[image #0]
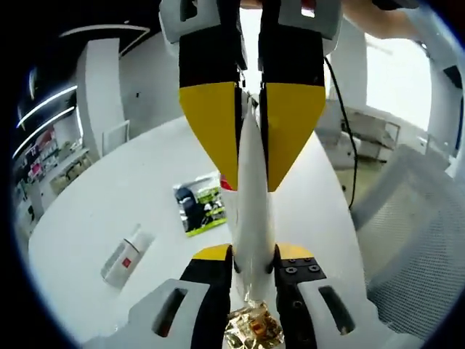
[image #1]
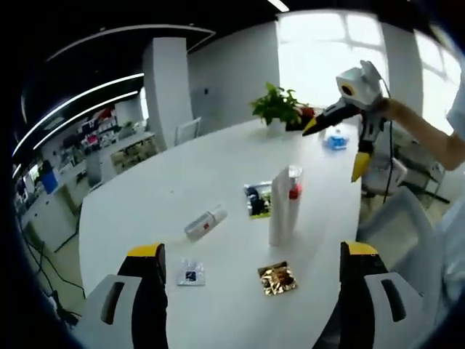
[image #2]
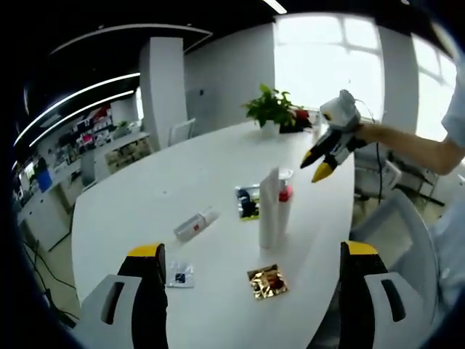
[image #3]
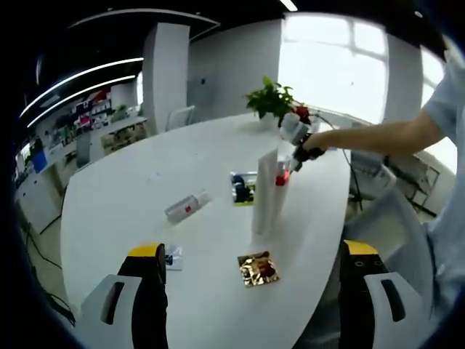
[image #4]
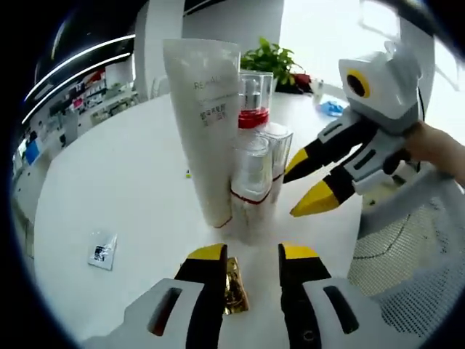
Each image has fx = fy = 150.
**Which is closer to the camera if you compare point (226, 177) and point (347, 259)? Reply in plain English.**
Point (226, 177).

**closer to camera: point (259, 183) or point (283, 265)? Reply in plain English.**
I'd say point (283, 265).

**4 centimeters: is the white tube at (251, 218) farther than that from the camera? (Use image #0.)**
Yes

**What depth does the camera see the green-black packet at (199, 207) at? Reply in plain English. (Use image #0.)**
That's 27.1 centimeters.

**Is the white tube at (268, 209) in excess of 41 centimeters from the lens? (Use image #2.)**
No

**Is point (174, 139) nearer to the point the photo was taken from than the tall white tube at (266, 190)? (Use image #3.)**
No

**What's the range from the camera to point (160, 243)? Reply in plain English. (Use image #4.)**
About 15.7 centimeters from the camera.

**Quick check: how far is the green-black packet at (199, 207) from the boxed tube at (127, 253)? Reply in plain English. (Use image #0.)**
Around 15.8 centimeters, point to point.

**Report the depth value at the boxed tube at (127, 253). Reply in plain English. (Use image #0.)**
Somewhere near 15.8 centimeters.

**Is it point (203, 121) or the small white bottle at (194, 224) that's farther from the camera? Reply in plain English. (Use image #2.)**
I'd go with point (203, 121).

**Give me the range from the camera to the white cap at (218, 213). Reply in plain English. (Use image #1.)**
Roughly 39.3 centimeters from the viewpoint.

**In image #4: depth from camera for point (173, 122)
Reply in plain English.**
43.3 centimeters from the camera.

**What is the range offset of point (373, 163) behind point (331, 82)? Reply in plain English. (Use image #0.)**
My estimate is 27.4 centimeters.

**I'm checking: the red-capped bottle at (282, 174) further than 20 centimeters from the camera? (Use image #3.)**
Yes

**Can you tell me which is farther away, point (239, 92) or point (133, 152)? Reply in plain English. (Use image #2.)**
Point (133, 152) is farther.

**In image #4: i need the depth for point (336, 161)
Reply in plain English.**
I'd estimate 15.8 centimeters.

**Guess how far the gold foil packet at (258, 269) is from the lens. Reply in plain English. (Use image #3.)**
Looks like 24.1 centimeters.

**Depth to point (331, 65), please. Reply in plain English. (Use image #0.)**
About 145.6 centimeters.

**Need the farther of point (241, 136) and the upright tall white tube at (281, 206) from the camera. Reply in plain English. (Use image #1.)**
It would be point (241, 136).

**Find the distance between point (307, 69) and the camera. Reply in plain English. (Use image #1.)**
172.5 centimeters or so.

